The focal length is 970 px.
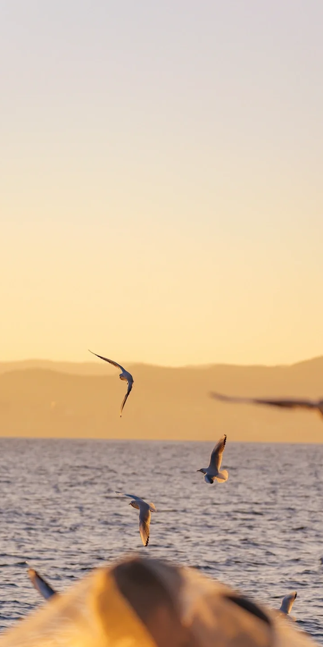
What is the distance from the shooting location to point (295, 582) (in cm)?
3060

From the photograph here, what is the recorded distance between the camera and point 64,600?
3.23 m

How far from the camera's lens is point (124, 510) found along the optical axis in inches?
2559

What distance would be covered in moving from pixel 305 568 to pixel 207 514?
29.9 metres

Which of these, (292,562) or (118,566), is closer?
(118,566)

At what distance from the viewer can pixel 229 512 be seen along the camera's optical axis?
219 feet

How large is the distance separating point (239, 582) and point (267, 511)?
4014cm

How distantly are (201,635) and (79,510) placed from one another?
6236 cm

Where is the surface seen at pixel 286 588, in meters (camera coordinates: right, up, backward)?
(3.81, -8.10, -29.19)

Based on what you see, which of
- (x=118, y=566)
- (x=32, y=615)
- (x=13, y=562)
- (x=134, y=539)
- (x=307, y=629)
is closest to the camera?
(x=118, y=566)

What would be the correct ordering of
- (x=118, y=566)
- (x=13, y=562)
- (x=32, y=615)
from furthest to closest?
1. (x=13, y=562)
2. (x=32, y=615)
3. (x=118, y=566)

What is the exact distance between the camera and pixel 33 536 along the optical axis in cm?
4409

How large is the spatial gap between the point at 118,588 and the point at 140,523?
1904cm

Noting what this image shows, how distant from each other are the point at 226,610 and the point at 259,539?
1723 inches

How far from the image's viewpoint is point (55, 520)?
55.2 metres

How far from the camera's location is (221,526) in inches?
2090

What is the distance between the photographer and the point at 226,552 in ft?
126

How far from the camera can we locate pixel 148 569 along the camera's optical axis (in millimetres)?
2856

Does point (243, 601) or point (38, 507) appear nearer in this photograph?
point (243, 601)

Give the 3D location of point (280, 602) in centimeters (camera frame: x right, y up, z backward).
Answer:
(320, -747, -2563)

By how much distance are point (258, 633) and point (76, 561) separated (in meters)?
32.2

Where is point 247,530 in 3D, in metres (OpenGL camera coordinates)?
(4.58, -10.99, -50.84)

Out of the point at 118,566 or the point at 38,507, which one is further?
the point at 38,507
